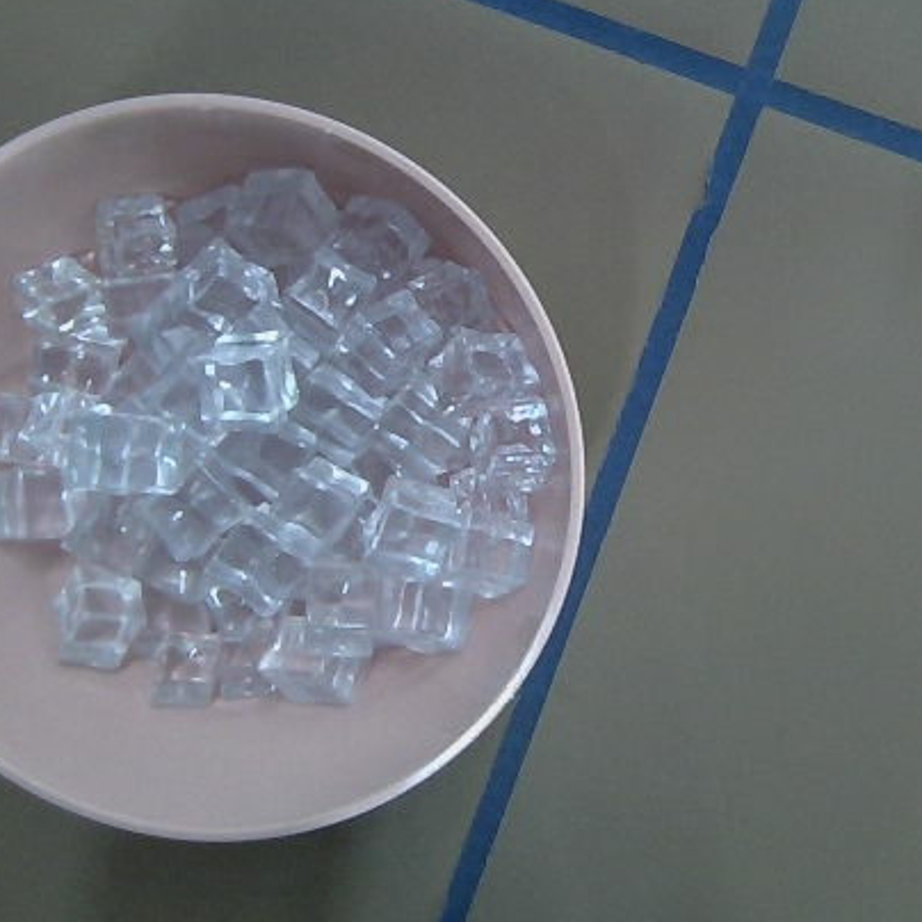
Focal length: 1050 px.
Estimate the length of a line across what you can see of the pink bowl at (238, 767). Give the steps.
Real size ~ 20.1 cm
Opposite edges: (230, 96), (230, 838)
Apparent size = 838 - 96 = 742 px
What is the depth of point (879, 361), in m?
0.374
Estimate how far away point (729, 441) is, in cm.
37.6
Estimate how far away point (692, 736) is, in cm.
38.6
